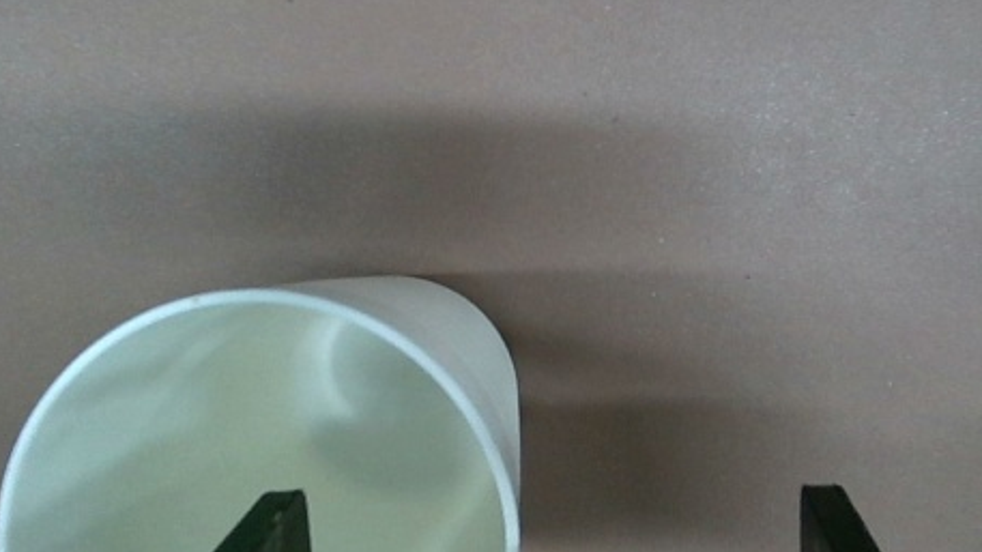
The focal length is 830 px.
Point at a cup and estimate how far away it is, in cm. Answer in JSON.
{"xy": [357, 391], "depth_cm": 20.1}
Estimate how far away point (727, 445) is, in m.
0.200
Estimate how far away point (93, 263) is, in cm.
20.0
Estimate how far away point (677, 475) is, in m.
0.201
